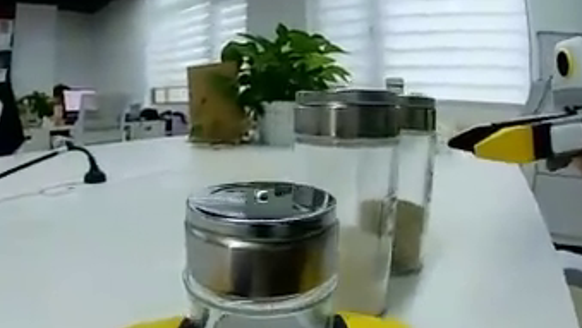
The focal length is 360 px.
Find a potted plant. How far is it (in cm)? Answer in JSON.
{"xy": [294, 60], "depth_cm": 99.5}
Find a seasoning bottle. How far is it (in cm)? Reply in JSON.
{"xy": [260, 239], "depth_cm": 8.4}
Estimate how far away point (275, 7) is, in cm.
290.7
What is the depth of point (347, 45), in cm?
259.7
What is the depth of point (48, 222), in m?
0.33
